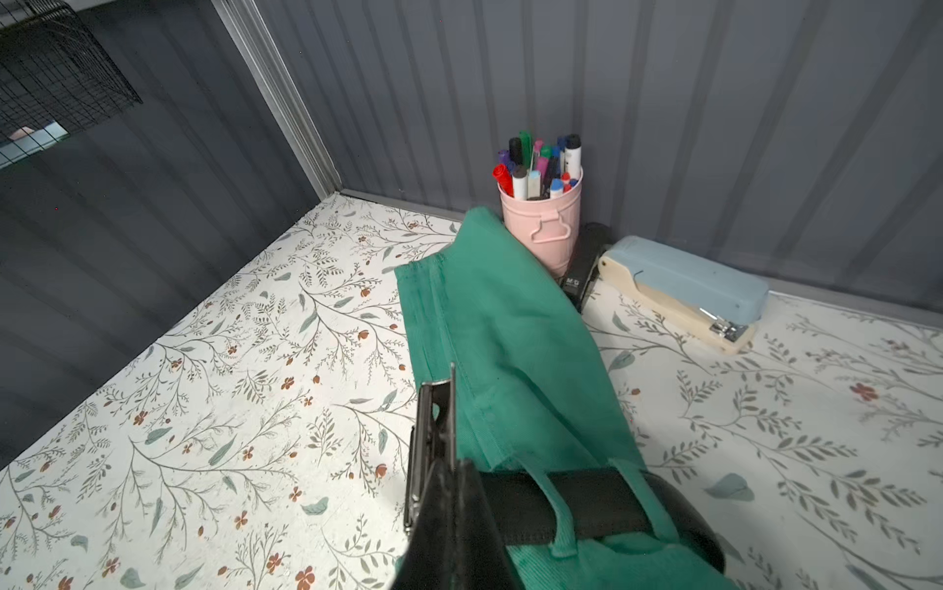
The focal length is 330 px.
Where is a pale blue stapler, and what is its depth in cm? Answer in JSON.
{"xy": [684, 290], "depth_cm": 31.7}
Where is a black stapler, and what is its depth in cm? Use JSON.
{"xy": [581, 265], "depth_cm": 37.5}
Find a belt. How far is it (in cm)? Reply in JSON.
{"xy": [581, 503], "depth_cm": 20.2}
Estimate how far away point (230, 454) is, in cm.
36.7
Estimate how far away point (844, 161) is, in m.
0.283
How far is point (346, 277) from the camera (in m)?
0.518
